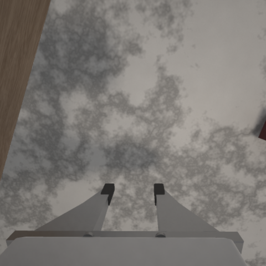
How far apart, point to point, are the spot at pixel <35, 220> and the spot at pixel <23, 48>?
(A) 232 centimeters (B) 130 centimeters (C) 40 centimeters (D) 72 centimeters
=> B
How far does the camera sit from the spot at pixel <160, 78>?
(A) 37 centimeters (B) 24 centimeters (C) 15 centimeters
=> C
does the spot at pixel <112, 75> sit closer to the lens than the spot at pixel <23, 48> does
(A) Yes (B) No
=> A
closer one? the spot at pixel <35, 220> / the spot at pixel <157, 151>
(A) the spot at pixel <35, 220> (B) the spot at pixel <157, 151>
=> B
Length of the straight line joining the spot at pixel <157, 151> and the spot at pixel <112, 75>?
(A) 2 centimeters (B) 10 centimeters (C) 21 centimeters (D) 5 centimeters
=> B
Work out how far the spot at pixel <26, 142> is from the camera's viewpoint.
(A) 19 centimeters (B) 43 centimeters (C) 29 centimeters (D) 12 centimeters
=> A
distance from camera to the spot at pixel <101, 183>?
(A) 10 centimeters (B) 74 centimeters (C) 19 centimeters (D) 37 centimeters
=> C
